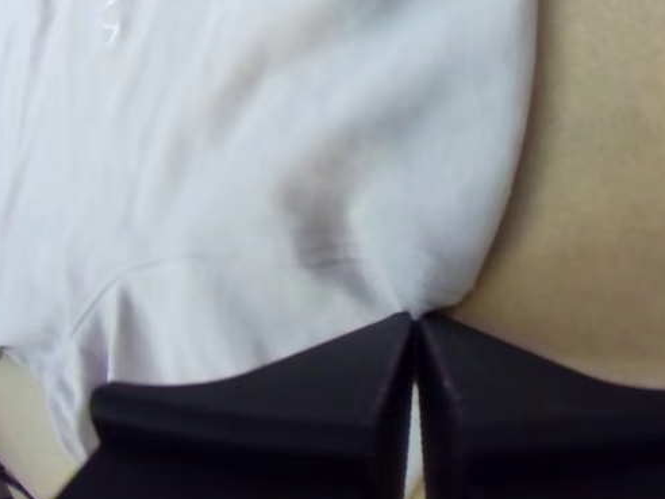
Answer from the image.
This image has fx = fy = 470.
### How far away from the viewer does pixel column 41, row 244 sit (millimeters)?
199 mm

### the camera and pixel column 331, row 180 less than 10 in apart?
Yes

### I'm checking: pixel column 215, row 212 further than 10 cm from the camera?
Yes

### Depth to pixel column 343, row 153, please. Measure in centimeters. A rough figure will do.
11 cm

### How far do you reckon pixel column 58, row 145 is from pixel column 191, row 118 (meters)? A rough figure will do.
0.09 m

